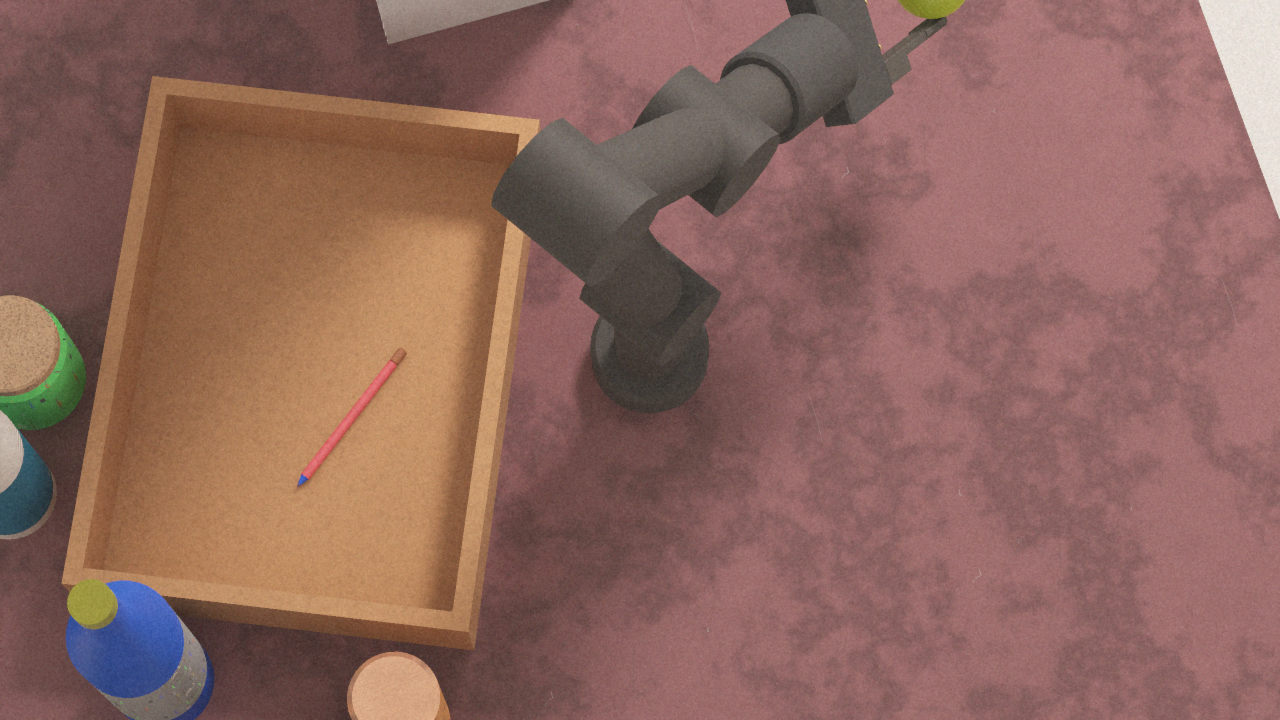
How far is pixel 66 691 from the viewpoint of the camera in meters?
2.17

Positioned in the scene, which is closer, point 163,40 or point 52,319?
point 52,319

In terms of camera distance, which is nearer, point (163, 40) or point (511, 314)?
point (511, 314)

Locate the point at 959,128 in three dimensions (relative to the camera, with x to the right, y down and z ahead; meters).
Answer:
(0.253, -0.183, 2.293)

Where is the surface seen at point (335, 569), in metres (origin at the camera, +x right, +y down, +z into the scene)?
(-0.230, 0.159, 2.191)

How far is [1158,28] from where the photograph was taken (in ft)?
7.60

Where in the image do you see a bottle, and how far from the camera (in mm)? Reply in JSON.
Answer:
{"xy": [137, 651], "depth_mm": 1958}

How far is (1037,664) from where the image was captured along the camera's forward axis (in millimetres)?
2174

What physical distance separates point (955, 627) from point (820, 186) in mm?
365

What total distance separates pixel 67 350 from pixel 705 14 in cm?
57.3

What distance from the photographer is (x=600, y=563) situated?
2195 millimetres

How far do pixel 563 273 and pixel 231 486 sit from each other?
305 mm

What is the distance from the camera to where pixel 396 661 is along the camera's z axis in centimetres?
205.1

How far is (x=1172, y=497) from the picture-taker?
2209 mm

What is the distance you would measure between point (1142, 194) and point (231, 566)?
0.77m

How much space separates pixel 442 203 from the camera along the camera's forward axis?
2272mm

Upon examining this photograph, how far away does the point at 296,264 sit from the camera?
2.26 meters
